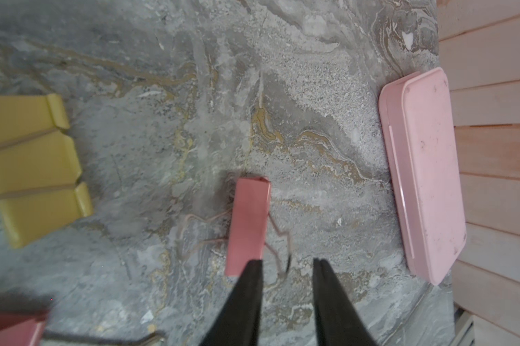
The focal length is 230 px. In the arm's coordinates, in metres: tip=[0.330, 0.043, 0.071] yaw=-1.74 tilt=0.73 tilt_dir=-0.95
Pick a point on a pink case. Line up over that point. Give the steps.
Pink case: at (423, 172)
Spot straight below the gripper: (246, 232)
Offset right in the image ≈ 0.173 m
Offset up in the image ≈ 0.026 m
Image right, in the arm's axes = (cos(yaw), sin(yaw)) = (cos(-1.74), sin(-1.74)) = (-0.168, -0.986)
Image up, in the arm's axes = (-sin(yaw), cos(yaw)) = (0.986, -0.168)
Move = offset right × image right + offset up × image up = 0.173 × (-0.168, -0.986) + 0.026 × (0.986, -0.168) = (-0.003, -0.175) m
Target = tip + move = (0.330, 0.043) + (-0.003, -0.175) = (0.327, -0.132) m
Distance to move = √((-0.003)² + (-0.175)²) = 0.175 m
Lined up already (within 0.02 m)? 0.175 ≥ 0.02, so no
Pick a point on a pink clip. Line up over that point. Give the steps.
Pink clip: at (248, 222)
Spot straight below the gripper: (246, 232)
Offset right in the image ≈ 0.001 m
Offset up in the image ≈ 0.005 m
Image right, in the arm's axes = (cos(yaw), sin(yaw)) = (cos(-1.74), sin(-1.74)) = (-0.168, -0.986)
Image up, in the arm's axes = (-sin(yaw), cos(yaw)) = (0.986, -0.168)
Move = offset right × image right + offset up × image up = 0.001 × (-0.168, -0.986) + 0.005 × (0.986, -0.168) = (0.005, -0.002) m
Target = tip + move = (0.330, 0.043) + (0.005, -0.002) = (0.335, 0.041) m
Distance to move = √(0.005² + (-0.002)²) = 0.005 m
Lined up already (within 0.02 m)? 0.005 < 0.02, so yes
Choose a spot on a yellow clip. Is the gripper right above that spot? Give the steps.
Yellow clip: at (27, 165)
Spot straight below the gripper: (246, 232)
Offset right in the image ≈ -0.090 m
Offset up in the image ≈ 0.040 m
Image right, in the arm's axes = (cos(yaw), sin(yaw)) = (cos(-1.74), sin(-1.74)) = (-0.168, -0.986)
Image up, in the arm's axes = (-sin(yaw), cos(yaw)) = (0.986, -0.168)
Move = offset right × image right + offset up × image up = -0.090 × (-0.168, -0.986) + 0.040 × (0.986, -0.168) = (0.055, 0.082) m
Target = tip + move = (0.330, 0.043) + (0.055, 0.082) = (0.385, 0.125) m
Distance to move = √(0.055² + 0.082²) = 0.099 m
Lined up (within 0.02 m)? 0.099 ≥ 0.02, so no
